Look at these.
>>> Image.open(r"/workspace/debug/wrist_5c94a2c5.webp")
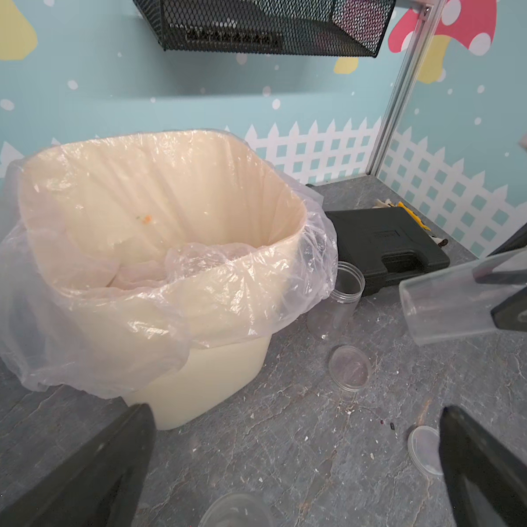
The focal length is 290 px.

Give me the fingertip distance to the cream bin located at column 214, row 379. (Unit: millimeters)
254mm
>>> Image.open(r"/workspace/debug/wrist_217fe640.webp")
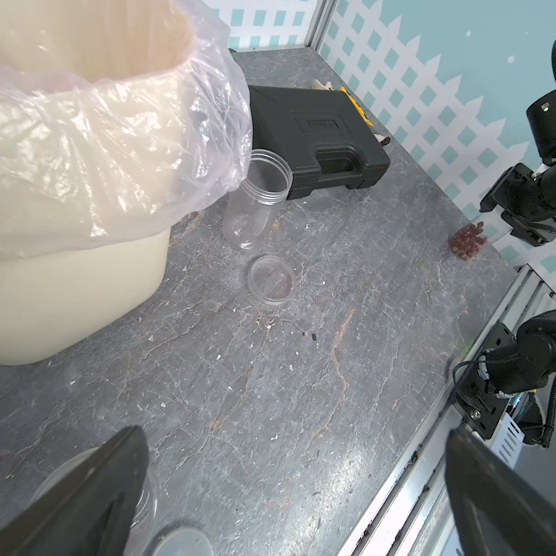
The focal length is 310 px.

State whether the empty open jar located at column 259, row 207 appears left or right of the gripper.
left
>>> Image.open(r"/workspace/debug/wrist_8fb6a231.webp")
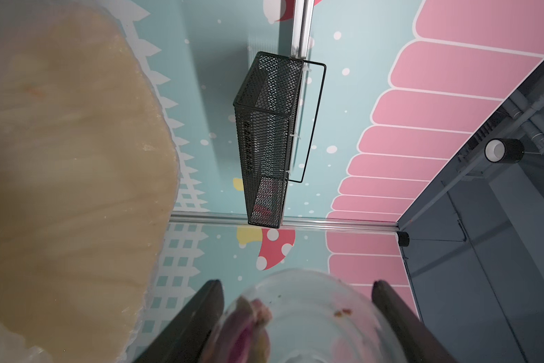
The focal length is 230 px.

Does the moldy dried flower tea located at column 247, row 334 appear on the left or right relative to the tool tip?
left
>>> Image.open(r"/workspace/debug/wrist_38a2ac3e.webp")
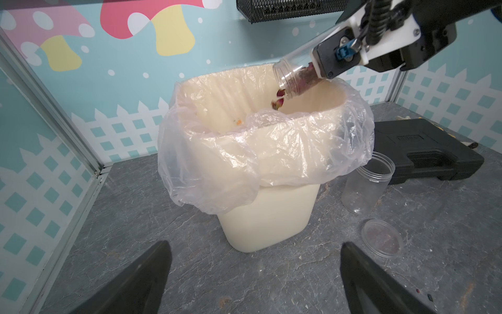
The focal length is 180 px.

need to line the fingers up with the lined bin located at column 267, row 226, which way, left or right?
right
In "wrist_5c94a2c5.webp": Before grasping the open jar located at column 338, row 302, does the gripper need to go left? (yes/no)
no
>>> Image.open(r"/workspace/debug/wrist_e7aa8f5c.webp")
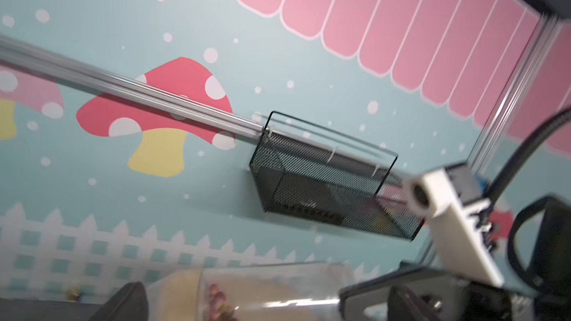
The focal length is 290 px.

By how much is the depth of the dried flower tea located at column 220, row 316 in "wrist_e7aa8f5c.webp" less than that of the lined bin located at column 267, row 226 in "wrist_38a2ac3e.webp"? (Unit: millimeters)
78mm
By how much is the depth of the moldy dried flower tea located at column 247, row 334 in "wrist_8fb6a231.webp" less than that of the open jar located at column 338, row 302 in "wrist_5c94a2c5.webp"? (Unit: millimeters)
345mm
